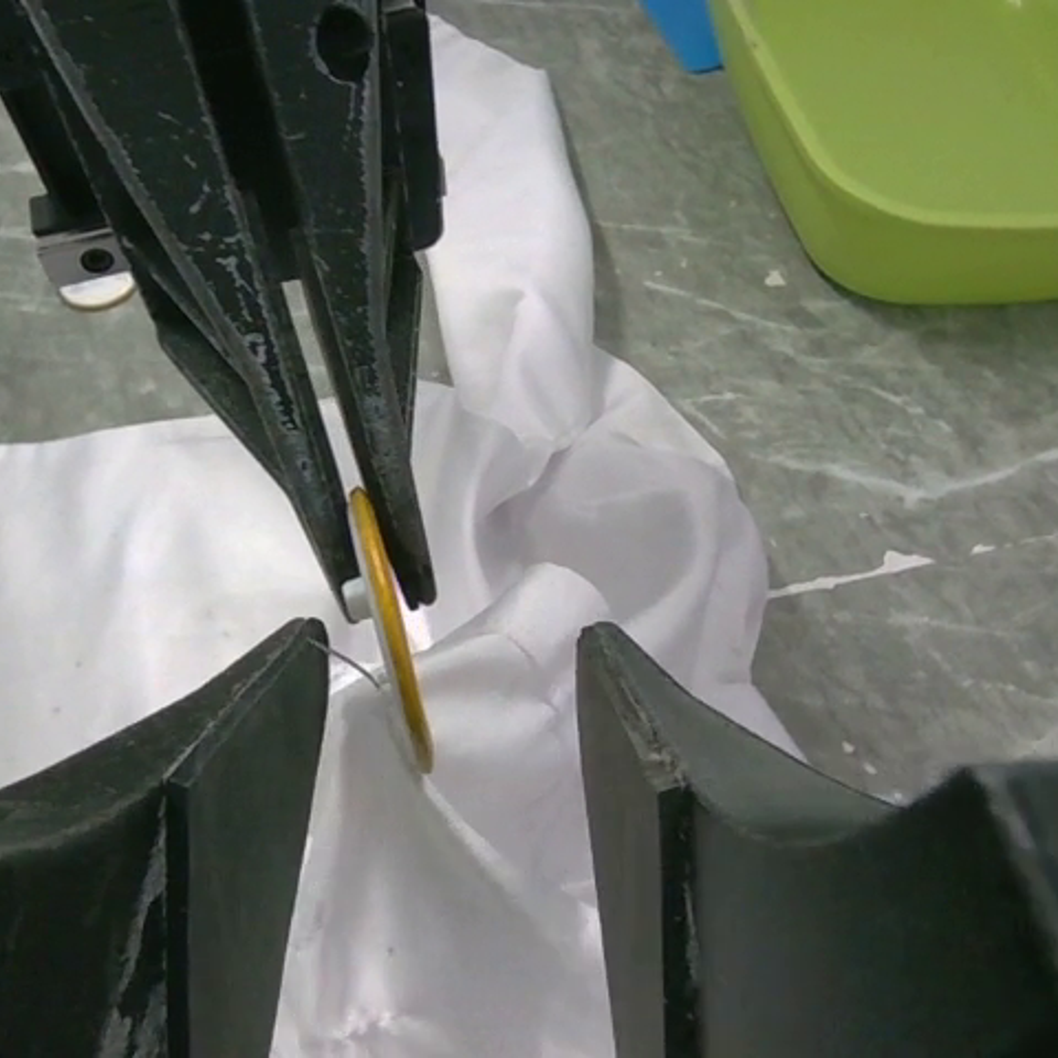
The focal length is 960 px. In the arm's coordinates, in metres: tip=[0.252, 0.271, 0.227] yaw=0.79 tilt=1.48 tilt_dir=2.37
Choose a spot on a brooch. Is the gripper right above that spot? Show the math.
Brooch: at (389, 629)
Where the gripper would land: (480, 941)
Error right in the picture ≈ -0.008 m
Error up in the picture ≈ -0.005 m, after correcting for the viewing angle (in raw pixels, the point is above the landing spot)
Picture right, in the arm's axes = (cos(yaw), sin(yaw)) = (cos(0.79), sin(0.79)) = (0.704, 0.710)
Picture up, in the arm's axes = (-sin(yaw), cos(yaw)) = (-0.710, 0.704)
Move = error right * picture right + error up * picture up = -0.008 * (0.704, 0.710) + (-0.005) * (-0.710, 0.704) = (-0.002, -0.009) m
Goal = tip + move = (0.252, 0.271) + (-0.002, -0.009) = (0.250, 0.262) m
Distance to move = sqrt((-0.002)^2 + (-0.009)^2) = 0.009 m
Lined up (within 0.02 m)? 0.009 < 0.02, so yes
